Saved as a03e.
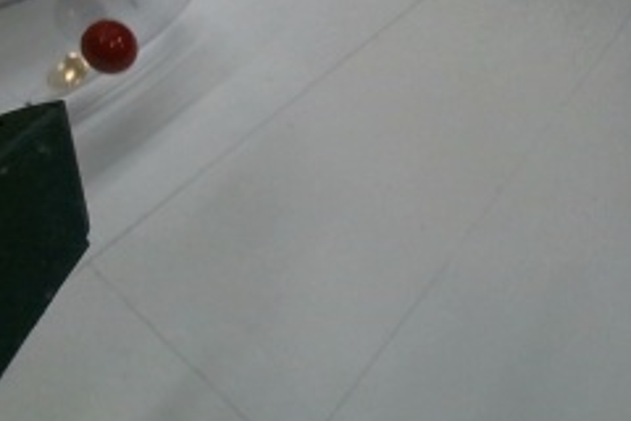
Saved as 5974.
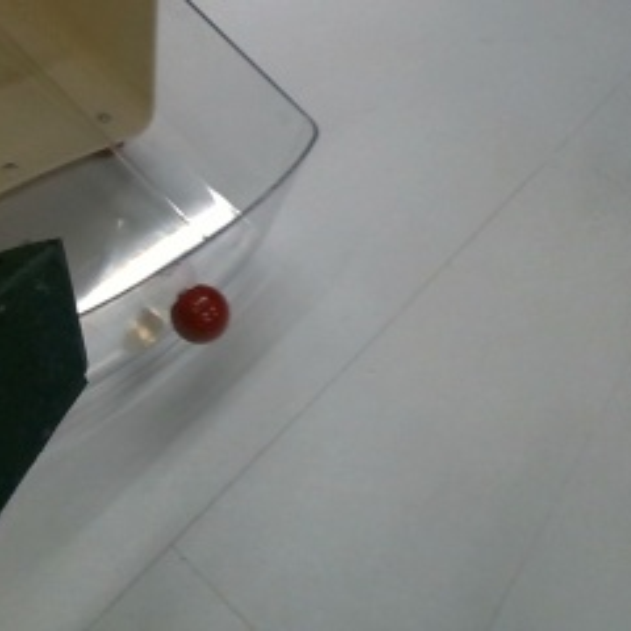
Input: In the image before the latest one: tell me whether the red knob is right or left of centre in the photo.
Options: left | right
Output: left
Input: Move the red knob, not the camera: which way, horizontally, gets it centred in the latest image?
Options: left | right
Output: right
